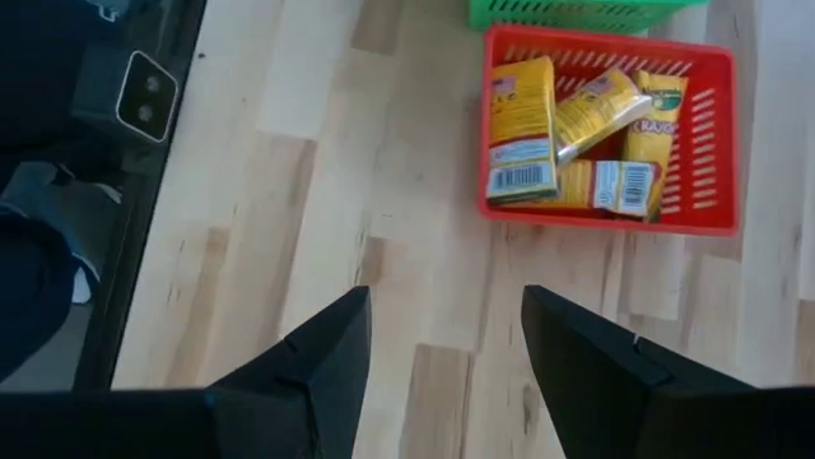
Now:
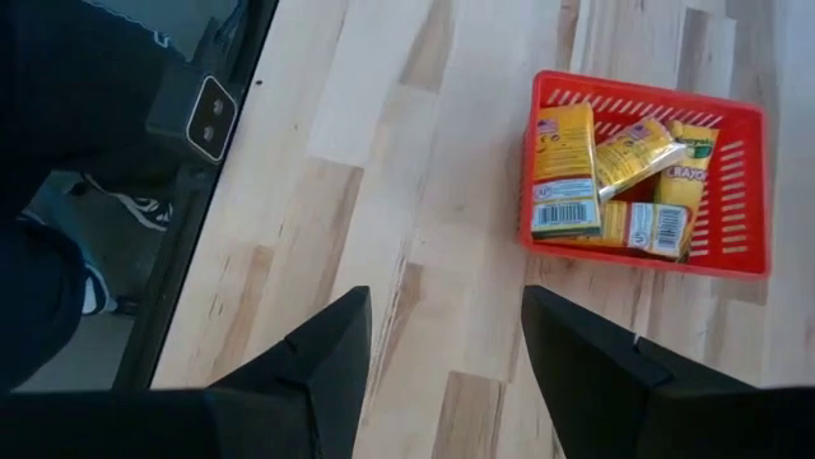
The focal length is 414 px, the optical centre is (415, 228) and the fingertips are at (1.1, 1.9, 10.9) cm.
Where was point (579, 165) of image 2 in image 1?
[536, 124]
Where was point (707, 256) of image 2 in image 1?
[678, 213]
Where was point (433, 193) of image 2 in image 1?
[392, 162]
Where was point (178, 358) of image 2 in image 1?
[139, 348]
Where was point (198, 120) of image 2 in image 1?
[128, 100]
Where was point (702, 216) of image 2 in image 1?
[672, 171]
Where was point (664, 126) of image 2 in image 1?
[629, 78]
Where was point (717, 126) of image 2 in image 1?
[686, 74]
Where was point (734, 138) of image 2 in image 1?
[704, 86]
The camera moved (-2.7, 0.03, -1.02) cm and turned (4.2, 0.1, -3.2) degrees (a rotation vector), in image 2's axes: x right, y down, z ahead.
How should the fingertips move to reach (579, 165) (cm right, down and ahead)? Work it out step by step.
Match in image 1: (536, 124)
Lens distortion: small
Corrected for the turn = (536, 124) rotated by (-4.2, -0.1, 3.2) degrees = (538, 163)
Parallax in x = 538 - 579 = -41 px
Pixels from centre = 538 - 415 = 123 px
Depth = (focal length * move right - pixels from centre * move ahead) / parallax = (414 * (-2.7) - 123 * (-1.02)) / (-41) = (-1117.8 - (-125.46)) / (-41) = -992.34 / (-41) = 24.2 cm
Right of the camera = (x - centre x) * depth / focal length = (579 - 415) * 24.2 / 414 = 9.6 cm
Down from the camera = (y - centre y) * depth / focal length = (165 - 228) * 24.2 / 414 = -3.7 cm
Offset = (right, down, depth) - fingertips = (9.6, -3.7, 24.2) - (1.1, 1.9, 10.9) = (8.5, -5.6, 13.3) cm
If I closed now, would that point be between the fingertips? no
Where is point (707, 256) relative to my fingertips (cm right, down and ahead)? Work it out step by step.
Match in image 1: (678, 213)
Lens distortion: small
Corrected for the turn = (678, 213) rotated by (-4.2, -0.1, 3.2) degrees = (677, 258)
Parallax in x = 677 - 707 = -30 px
Pixels from centre = 677 - 415 = 262 px
Depth = (focal length * move right - pixels from centre * move ahead) / parallax = (414 * (-2.7) - 262 * (-1.02)) / (-30) = (-1117.8 - (-267.24)) / (-30) = -850.56 / (-30) = 28.4 cm
Right of the camera ≈ 20.3 cm
Down from the camera ≈ 1.9 cm
Offset = (right, down, depth) - fingertips = (20.3, 1.9, 28.4) - (1.1, 1.9, 10.9) = (19.2, 0.0, 17.5) cm
If I closed now, would that point be between the fingertips? no
